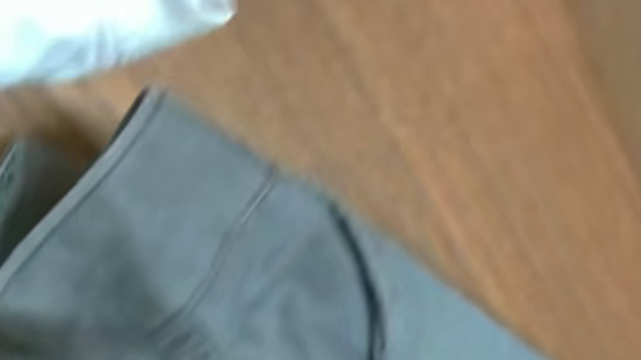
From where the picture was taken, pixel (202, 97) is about 23 cm away.
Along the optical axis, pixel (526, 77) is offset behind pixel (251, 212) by 13 cm.
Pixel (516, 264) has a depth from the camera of 34 cm.
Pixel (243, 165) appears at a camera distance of 23 cm.
